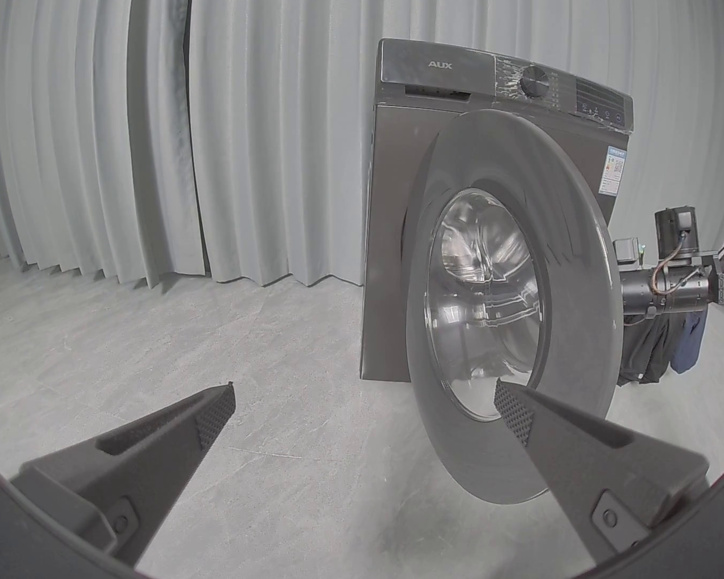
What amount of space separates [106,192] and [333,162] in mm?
940

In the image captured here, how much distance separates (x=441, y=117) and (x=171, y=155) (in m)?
1.022

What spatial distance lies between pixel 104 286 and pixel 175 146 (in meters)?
0.823

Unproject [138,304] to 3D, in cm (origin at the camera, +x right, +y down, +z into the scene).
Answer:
(-96.4, 9.6, 101.3)

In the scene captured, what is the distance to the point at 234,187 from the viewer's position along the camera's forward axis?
1.008m

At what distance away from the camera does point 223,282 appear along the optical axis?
1.220 metres

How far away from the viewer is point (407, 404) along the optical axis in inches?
29.44

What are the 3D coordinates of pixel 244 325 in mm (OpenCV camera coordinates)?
(-433, 141, 989)

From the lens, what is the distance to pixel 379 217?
0.540m

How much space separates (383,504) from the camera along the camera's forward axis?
52.1 cm

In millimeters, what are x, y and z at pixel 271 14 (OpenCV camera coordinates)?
(-332, -974, 669)

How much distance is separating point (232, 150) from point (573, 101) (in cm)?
109.0

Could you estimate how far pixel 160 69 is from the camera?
66.9cm

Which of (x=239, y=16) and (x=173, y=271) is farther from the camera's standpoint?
(x=173, y=271)

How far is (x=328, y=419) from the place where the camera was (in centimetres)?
70.1

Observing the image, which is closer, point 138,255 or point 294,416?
point 294,416

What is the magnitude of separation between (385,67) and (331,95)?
0.597 metres

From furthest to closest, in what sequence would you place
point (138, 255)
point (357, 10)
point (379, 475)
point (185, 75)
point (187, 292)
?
point (187, 292)
point (138, 255)
point (185, 75)
point (357, 10)
point (379, 475)

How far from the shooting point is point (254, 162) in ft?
3.050

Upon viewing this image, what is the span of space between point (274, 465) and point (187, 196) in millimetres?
1029

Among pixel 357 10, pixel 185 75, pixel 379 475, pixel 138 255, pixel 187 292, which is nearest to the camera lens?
pixel 379 475

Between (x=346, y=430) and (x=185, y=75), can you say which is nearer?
(x=346, y=430)

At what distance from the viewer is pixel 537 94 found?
1.229 feet
